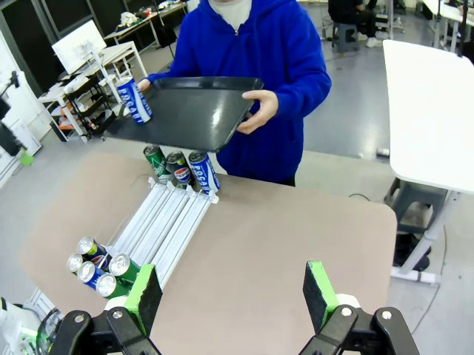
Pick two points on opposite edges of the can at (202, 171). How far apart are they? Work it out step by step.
Actual span ≈ 5.1 cm
Edge pixels: (195, 175), (213, 167)
Apparent span = √((213 - 195)² + (175 - 167)²) = 20 px
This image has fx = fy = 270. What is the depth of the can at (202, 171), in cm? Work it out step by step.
Distance from the camera = focal length × actual span / apparent span = 270 × 5.1 / 20 = 68.8 cm
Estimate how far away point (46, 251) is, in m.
0.752
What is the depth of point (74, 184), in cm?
95.3
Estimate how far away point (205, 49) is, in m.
0.684
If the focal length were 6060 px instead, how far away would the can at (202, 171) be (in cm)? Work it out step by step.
Distance from the camera = focal length × actual span / apparent span = 6060 × 5.1 / 20 = 1545.3 cm
